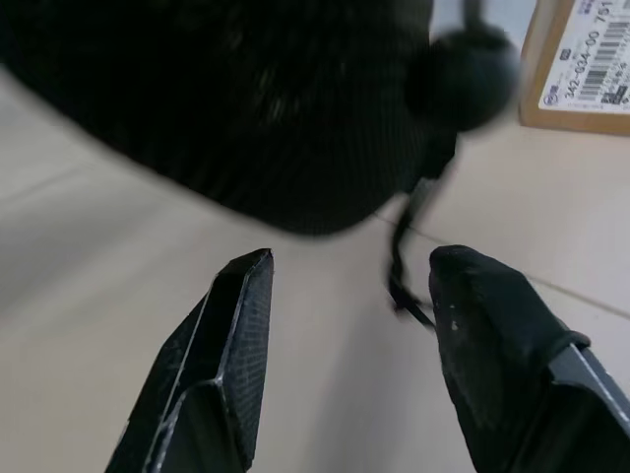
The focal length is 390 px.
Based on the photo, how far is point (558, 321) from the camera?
0.209 ft

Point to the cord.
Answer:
(397,270)

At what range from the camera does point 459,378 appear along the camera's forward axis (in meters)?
0.07

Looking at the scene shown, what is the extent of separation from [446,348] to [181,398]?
5.3 cm

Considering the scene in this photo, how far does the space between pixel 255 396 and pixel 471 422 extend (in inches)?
1.59

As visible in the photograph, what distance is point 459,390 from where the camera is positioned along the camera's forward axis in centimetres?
7.5

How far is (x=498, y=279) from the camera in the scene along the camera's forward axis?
0.236ft

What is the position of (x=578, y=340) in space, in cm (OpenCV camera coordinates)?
(4.3, 1.7, 6.1)

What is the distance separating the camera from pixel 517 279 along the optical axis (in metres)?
0.07

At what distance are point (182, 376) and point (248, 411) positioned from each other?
0.02 m

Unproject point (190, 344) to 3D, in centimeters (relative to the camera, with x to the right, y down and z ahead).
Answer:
(-1.9, 1.7, 6.2)

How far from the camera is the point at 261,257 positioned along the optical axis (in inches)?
3.49

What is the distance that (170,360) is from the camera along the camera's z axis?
0.201ft

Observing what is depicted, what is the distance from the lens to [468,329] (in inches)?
2.76
